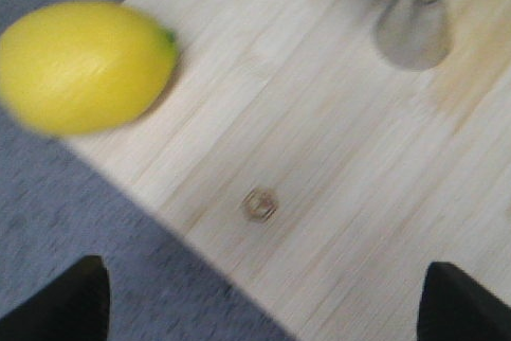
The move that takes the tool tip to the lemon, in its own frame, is 8.0 cm to the left, 2.4 cm up and 13.2 cm forward.
